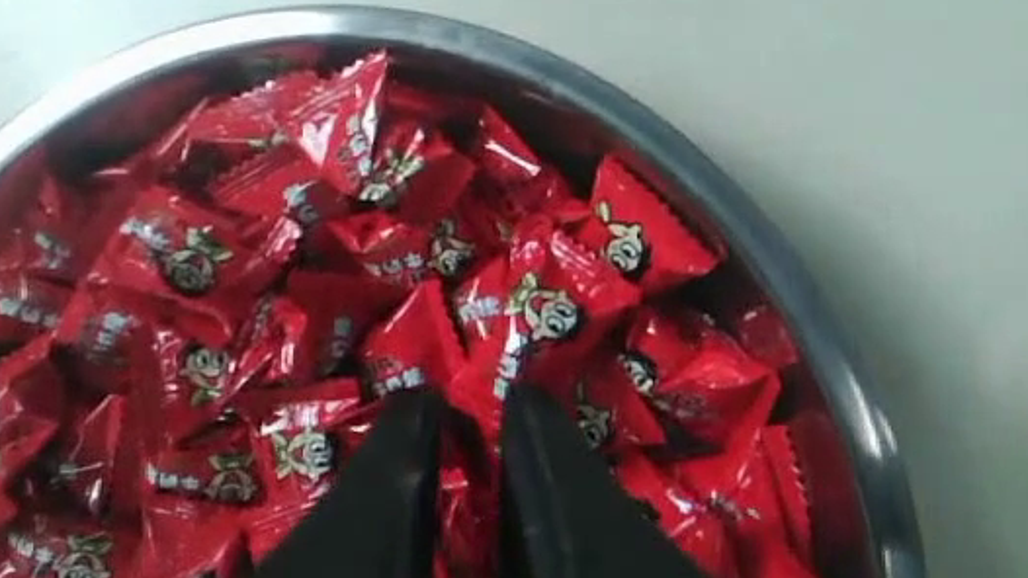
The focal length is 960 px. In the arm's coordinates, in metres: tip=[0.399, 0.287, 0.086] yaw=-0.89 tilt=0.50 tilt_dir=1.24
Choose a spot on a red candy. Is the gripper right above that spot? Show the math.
Red candy: pixel (470, 522)
Where the gripper would land: (569, 378)
Offset right in the picture ≈ -0.022 m
Offset up in the picture ≈ -0.032 m
Picture right, in the arm's axes = (cos(yaw), sin(yaw)) = (cos(-0.89), sin(-0.89)) = (0.629, -0.777)
Picture up, in the arm's axes = (-sin(yaw), cos(yaw)) = (0.777, 0.629)
Move = offset right × picture right + offset up × picture up = -0.022 × (0.629, -0.777) + (-0.032) × (0.777, 0.629) = (-0.039, -0.003) m
New position = tip + move = (0.399, 0.287) + (-0.039, -0.003) = (0.360, 0.284) m
Distance to move = √((-0.039)² + (-0.003)²) = 0.039 m
Lined up (within 0.02 m)? 0.039 ≥ 0.02, so no
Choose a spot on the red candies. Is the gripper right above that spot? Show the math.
Red candies: pixel (247, 256)
Where the gripper would land: (569, 378)
Offset right in the picture ≈ -0.069 m
Offset up in the picture ≈ 0.023 m
Picture right, in the arm's axes = (cos(yaw), sin(yaw)) = (cos(-0.89), sin(-0.89)) = (0.629, -0.777)
Picture up, in the arm's axes = (-sin(yaw), cos(yaw)) = (0.777, 0.629)
Move = offset right × picture right + offset up × picture up = -0.069 × (0.629, -0.777) + 0.023 × (0.777, 0.629) = (-0.026, 0.068) m
New position = tip + move = (0.399, 0.287) + (-0.026, 0.068) = (0.373, 0.355) m
Distance to move = √((-0.026)² + 0.068²) = 0.073 m
Lined up (within 0.02 m)? 0.073 ≥ 0.02, so no
